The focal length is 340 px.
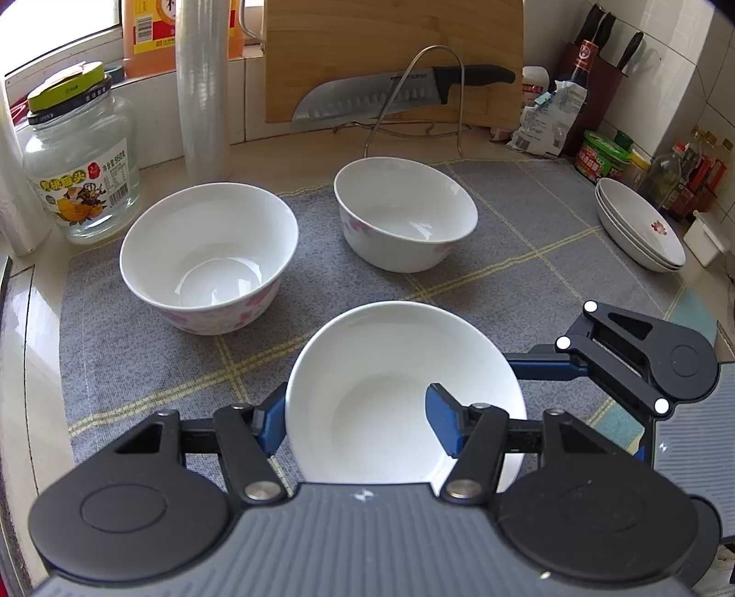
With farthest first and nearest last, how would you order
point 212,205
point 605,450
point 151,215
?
1. point 212,205
2. point 151,215
3. point 605,450

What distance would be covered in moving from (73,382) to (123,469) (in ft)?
0.584

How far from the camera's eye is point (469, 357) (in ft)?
0.556

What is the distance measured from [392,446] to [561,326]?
0.655ft

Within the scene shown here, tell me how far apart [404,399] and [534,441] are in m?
0.086

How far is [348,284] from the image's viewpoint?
9.80 inches

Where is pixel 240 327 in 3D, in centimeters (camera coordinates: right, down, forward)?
(-7.5, 1.2, 19.8)

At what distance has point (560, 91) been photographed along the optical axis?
0.410m

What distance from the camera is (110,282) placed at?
215 mm

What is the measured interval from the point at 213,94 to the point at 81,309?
0.211 m

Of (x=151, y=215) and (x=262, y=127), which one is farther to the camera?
(x=262, y=127)

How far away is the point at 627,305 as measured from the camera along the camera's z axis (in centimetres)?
30.5

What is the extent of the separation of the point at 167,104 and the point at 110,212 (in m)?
0.140

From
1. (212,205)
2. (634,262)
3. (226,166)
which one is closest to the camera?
(212,205)

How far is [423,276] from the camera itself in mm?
270

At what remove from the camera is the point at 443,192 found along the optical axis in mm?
276

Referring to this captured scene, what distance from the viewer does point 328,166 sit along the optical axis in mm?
351

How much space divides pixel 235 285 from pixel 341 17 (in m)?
0.286

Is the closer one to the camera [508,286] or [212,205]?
[212,205]

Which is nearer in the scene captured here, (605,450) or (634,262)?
(605,450)

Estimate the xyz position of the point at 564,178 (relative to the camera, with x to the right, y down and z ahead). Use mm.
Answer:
(333, -215, 467)

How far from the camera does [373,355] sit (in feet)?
0.563

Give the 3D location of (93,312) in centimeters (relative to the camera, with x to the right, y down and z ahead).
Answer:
(-20.1, 0.3, 19.7)
